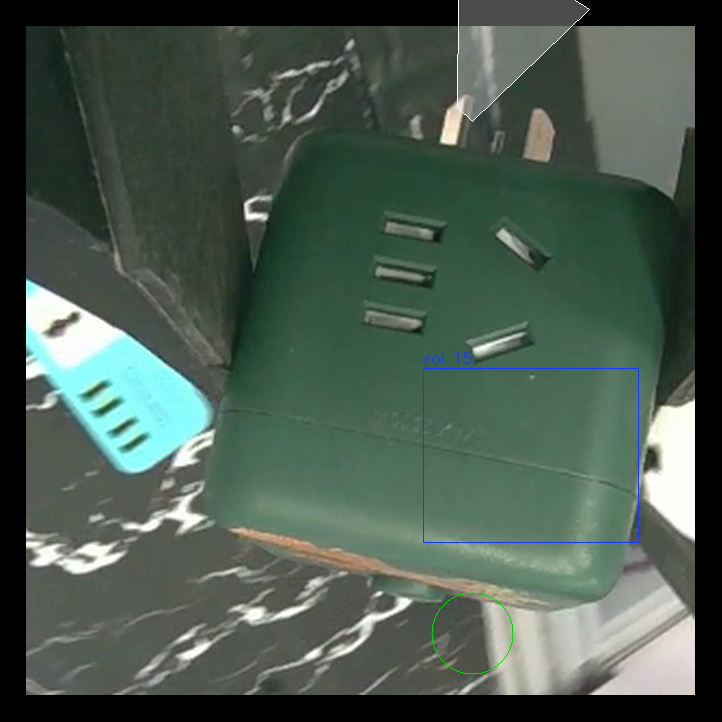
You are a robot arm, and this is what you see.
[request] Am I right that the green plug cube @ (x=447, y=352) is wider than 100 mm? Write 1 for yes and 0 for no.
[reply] 0
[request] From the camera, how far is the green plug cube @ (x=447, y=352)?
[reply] 120 mm
